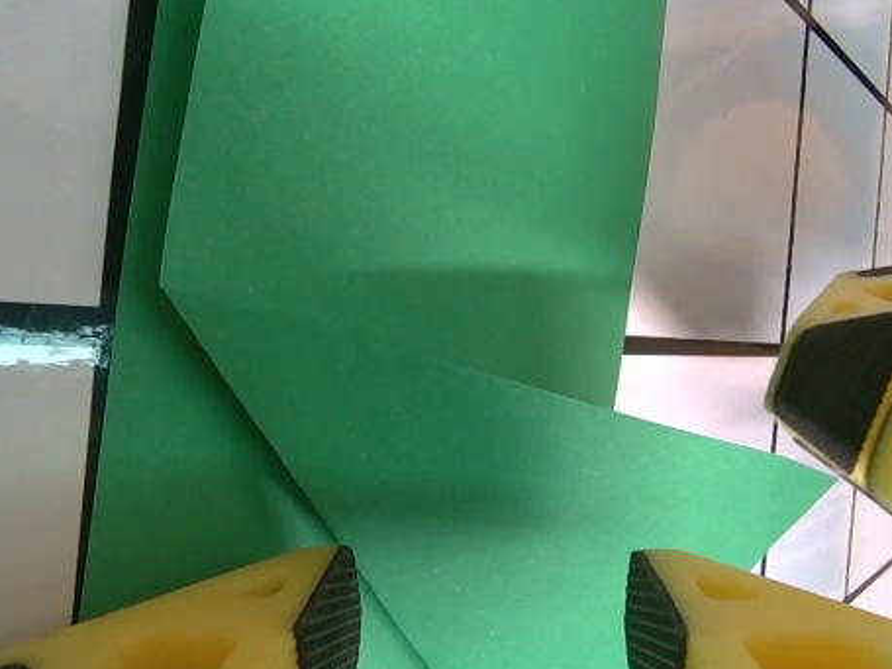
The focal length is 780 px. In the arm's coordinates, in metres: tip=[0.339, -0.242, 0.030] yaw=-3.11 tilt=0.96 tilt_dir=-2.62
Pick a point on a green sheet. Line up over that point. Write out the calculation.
Green sheet: pixel (412, 157)
Spot straight below the gripper: (379, 545)
Error right in the picture: about 0.009 m
Error up in the picture: about 0.053 m
Picture right, in the arm's axes = (cos(yaw), sin(yaw)) = (cos(-3.11), sin(-3.11)) = (-1.000, -0.032)
Picture up, in the arm's axes = (-sin(yaw), cos(yaw)) = (0.032, -1.000)
Move = error right * picture right + error up * picture up = 0.009 * (-1.000, -0.032) + 0.053 * (0.032, -1.000) = (-0.007, -0.053) m
Target = tip + move = (0.339, -0.242) + (-0.007, -0.053) = (0.332, -0.295) m
Distance to move = sqrt((-0.007)^2 + (-0.053)^2) = 0.053 m
Already lined up (within 0.02 m)? 0.053 >= 0.02, so no
